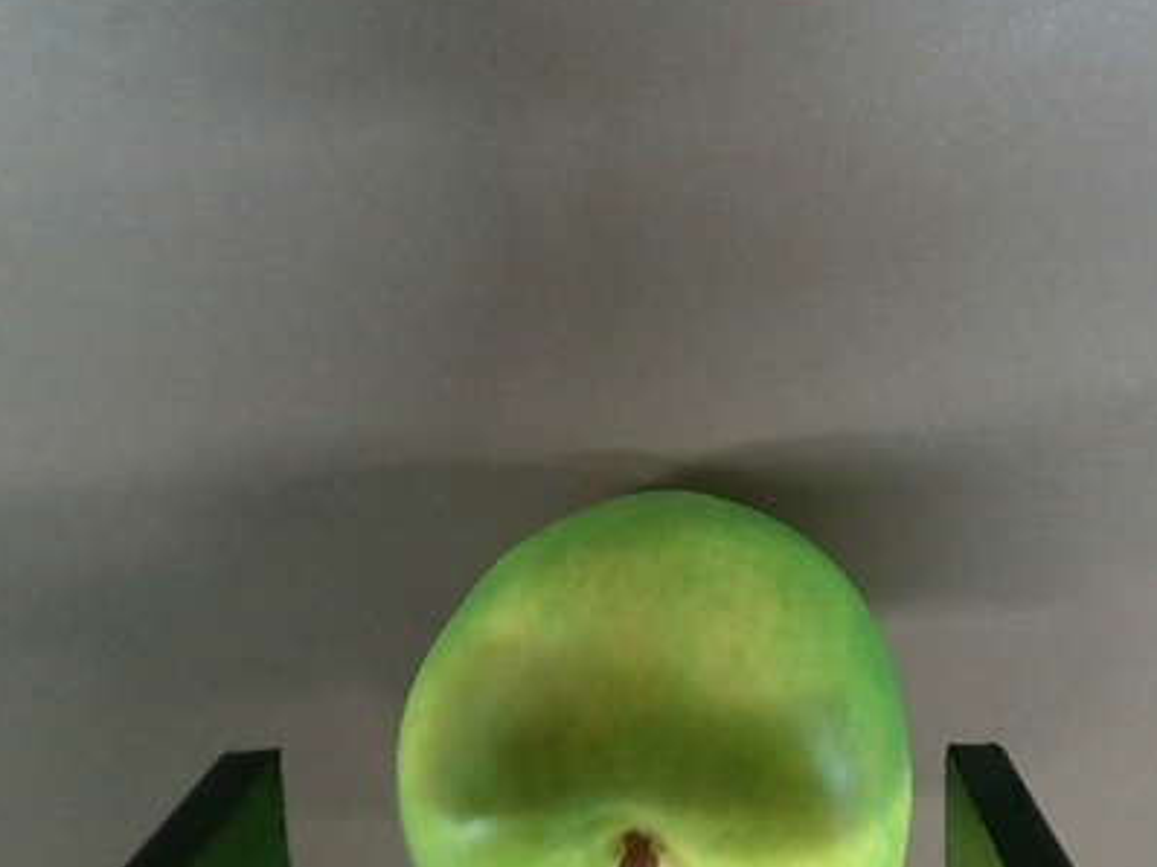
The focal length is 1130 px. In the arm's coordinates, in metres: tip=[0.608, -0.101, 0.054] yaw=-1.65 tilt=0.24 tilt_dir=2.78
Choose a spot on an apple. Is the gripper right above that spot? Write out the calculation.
Apple: at (655, 731)
Where the gripper would land: (615, 769)
Error right in the picture ≈ 0.007 m
Error up in the picture ≈ 0.011 m
Picture right, in the arm's axes = (cos(yaw), sin(yaw)) = (cos(-1.65), sin(-1.65)) = (-0.079, -0.997)
Picture up, in the arm's axes = (-sin(yaw), cos(yaw)) = (0.997, -0.079)
Move = error right · picture right + error up · picture up = 0.007 · (-0.079, -0.997) + 0.011 · (0.997, -0.079) = (0.010, -0.008) m
New position = tip + move = (0.608, -0.101) + (0.010, -0.008) = (0.618, -0.109) m
Length of the move = √(0.010² + (-0.008)²) = 0.013 m
Lined up (within 0.02 m)? 0.013 < 0.02, so yes
